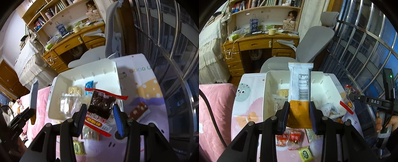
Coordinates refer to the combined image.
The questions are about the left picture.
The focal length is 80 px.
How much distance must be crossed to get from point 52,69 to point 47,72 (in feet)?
0.464

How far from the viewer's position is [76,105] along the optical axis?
27.2 cm

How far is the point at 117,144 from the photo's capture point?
208 mm

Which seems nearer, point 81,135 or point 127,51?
point 81,135

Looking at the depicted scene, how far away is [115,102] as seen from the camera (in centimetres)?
11.5

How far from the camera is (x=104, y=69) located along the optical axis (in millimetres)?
354

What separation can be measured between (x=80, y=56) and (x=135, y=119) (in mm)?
1507

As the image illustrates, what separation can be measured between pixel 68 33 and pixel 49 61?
59.5 centimetres

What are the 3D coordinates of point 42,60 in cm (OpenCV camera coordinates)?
(-112.2, -49.7, 111.4)

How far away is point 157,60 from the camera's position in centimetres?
35.9

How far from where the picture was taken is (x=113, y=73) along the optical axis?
1.187 ft

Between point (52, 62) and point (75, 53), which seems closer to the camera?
point (52, 62)

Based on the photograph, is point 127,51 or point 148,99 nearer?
point 148,99

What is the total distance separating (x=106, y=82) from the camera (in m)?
0.352

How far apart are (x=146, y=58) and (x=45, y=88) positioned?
1111mm

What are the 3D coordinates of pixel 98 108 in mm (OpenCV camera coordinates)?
(-2, 35, 119)

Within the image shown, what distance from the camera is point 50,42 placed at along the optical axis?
40.09 inches
